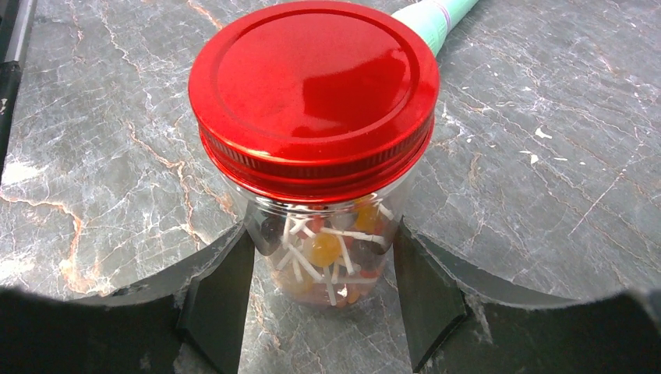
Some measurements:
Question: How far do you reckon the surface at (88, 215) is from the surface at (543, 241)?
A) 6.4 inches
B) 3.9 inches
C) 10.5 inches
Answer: C

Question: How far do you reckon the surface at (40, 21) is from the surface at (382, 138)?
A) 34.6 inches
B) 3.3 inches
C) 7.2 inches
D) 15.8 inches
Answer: D

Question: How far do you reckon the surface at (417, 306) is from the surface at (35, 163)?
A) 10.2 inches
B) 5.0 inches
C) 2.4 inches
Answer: A

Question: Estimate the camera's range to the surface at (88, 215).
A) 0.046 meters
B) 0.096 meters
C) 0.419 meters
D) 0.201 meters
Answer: D

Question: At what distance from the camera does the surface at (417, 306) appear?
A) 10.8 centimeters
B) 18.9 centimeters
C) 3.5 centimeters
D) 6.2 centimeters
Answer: A

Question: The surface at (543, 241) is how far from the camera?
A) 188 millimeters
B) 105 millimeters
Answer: A

